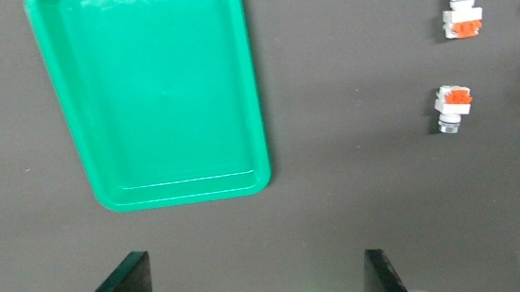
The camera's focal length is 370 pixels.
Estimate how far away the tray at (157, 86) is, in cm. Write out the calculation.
Physical size ≈ 26.7 cm
Edge pixels: (59, 100), (253, 67)
Apparent size = √((253 − 59)² + (100 − 67)²) = 197 px
Distance = focal length × physical size ÷ apparent size = 370 × 26.7 ÷ 197 = 50.1 cm
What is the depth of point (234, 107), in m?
0.523
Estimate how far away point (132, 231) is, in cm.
59.6
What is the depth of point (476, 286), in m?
0.645
